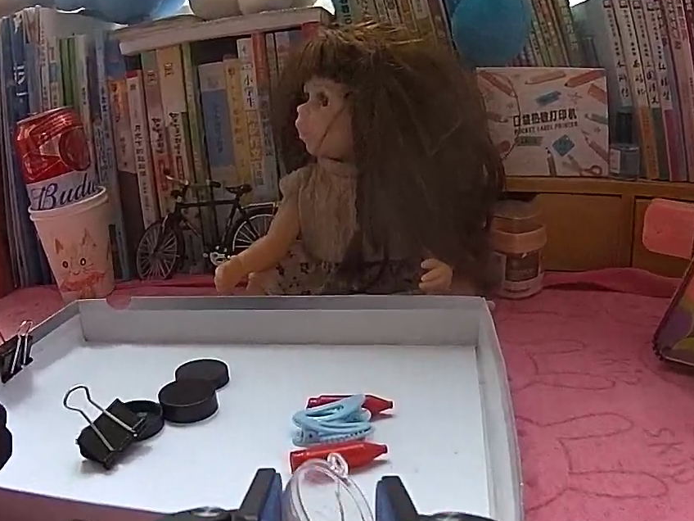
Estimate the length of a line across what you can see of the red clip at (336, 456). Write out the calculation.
Physical size ≈ 4.6 cm
Edge pixels: (289, 461), (387, 451)
Apparent size = sqrt((387 - 289)^2 + (461 - 451)^2) = 99 px
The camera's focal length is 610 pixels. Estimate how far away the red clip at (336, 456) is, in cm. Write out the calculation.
Distance = focal length * physical size / apparent size = 610 * 4.6 / 99 = 28.3 cm
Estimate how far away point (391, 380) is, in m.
0.363
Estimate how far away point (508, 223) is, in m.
0.460
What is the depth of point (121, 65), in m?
0.542
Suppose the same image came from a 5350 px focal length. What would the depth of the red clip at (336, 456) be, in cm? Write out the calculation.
Distance = focal length * physical size / apparent size = 5350 * 4.6 / 99 = 248.6 cm
